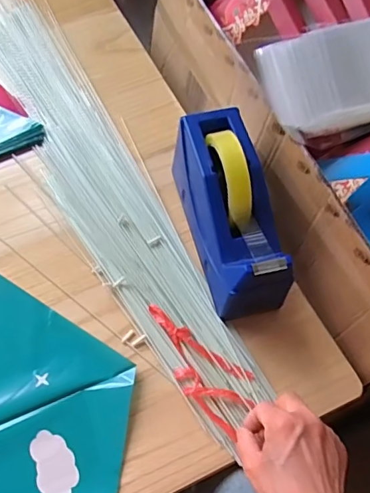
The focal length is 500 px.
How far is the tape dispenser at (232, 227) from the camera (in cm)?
51.8
